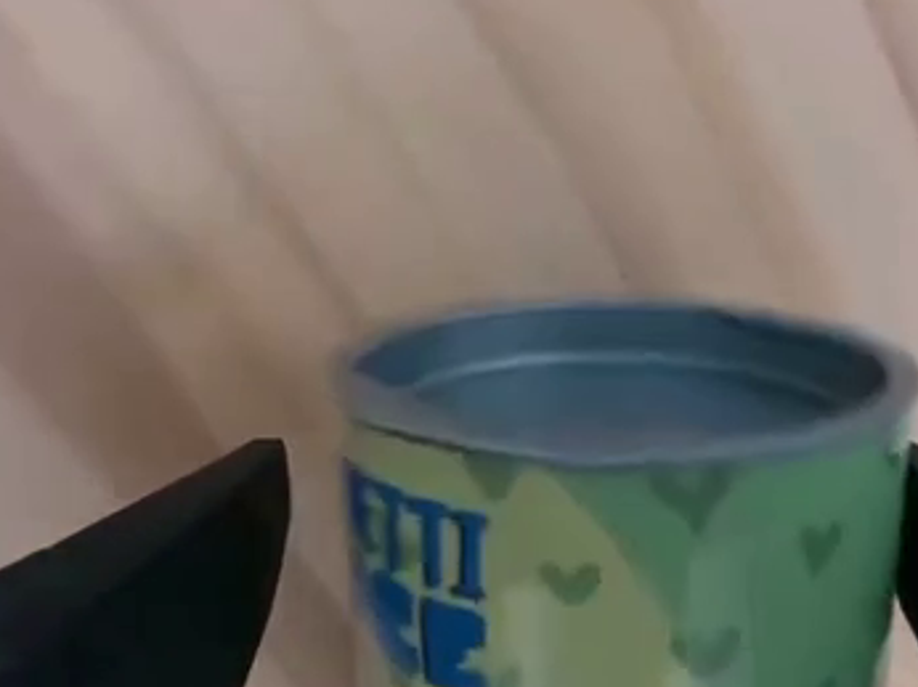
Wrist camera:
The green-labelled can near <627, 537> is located 3.8 centimeters from the end effector's fingertips.
